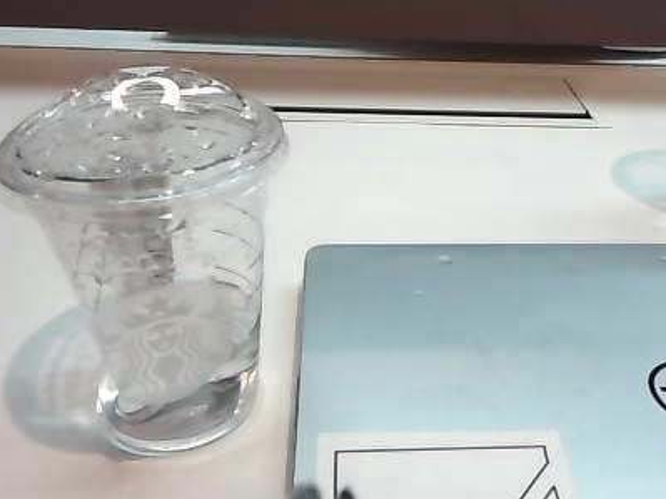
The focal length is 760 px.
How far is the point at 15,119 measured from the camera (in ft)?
1.90

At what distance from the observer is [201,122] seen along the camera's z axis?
0.27 meters

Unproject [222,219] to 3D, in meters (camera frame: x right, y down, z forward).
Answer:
(-0.036, -0.010, 0.255)

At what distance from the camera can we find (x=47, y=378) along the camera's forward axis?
343 mm

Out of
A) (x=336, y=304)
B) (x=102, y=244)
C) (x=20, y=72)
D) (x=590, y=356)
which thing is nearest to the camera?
(x=102, y=244)

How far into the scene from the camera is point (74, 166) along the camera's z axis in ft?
0.80

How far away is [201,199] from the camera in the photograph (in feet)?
0.80

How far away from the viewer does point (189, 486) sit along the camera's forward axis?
29.2 centimetres

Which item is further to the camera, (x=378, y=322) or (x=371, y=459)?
(x=378, y=322)

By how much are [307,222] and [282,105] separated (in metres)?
0.19

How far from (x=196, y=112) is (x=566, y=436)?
0.18 m

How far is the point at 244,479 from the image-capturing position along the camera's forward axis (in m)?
0.29

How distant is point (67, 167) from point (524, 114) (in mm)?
441

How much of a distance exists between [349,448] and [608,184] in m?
0.31

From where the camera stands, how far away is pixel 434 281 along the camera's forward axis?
370mm

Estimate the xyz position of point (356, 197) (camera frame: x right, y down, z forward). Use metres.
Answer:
(0.015, -0.033, 0.482)

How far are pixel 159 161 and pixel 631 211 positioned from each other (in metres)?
0.33

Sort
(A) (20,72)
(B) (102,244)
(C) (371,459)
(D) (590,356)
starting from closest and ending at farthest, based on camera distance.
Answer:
(B) (102,244) < (C) (371,459) < (D) (590,356) < (A) (20,72)

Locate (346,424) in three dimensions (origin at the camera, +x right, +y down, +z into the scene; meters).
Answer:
(0.005, 0.067, 0.292)

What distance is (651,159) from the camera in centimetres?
53.6

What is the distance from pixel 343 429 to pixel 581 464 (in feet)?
0.29

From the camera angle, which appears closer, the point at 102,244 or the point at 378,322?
the point at 102,244

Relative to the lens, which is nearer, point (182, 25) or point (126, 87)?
point (126, 87)
